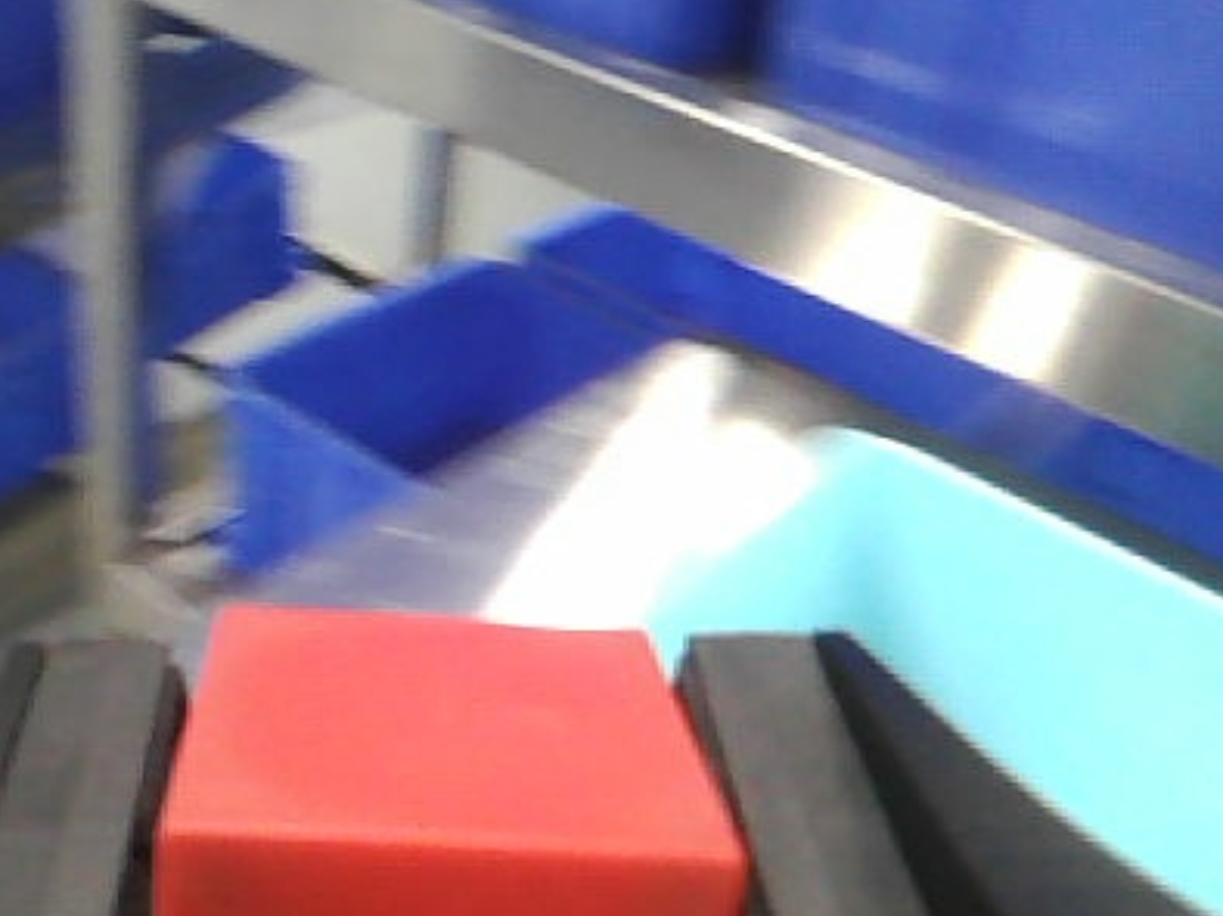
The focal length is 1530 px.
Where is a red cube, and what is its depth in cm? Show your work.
Pixel: (454, 870)
Endpoints: (159, 863), (743, 863)
Apparent span = 743 - 159 = 584 px
Real span ≈ 3.3 cm
Distance from the camera = focal length * real span / apparent span = 1530 * 3.3 / 584 = 8.6 cm
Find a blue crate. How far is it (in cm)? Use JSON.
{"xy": [433, 367], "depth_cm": 128.3}
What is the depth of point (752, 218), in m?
0.677
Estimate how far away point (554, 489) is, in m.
0.556
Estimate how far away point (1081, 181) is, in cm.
63.0
